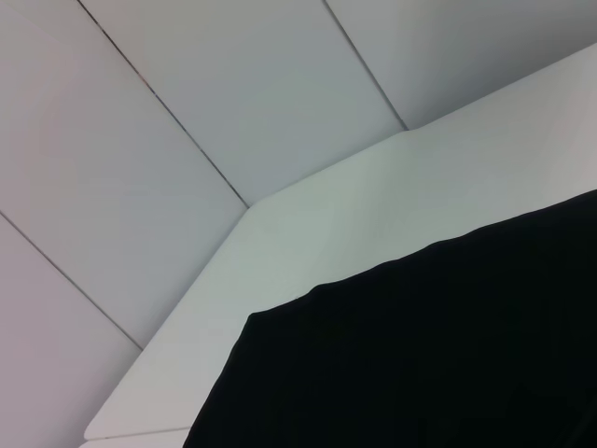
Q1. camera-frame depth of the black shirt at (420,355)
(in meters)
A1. 0.488

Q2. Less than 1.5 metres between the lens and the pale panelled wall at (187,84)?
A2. Yes.

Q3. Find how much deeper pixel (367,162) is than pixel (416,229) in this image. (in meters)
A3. 0.283

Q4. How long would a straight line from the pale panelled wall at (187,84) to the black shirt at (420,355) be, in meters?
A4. 0.735

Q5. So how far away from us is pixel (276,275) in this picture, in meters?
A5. 0.824

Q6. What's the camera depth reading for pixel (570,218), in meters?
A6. 0.508

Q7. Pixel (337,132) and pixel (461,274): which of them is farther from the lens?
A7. pixel (337,132)

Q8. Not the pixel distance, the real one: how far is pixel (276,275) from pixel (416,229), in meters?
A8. 0.243

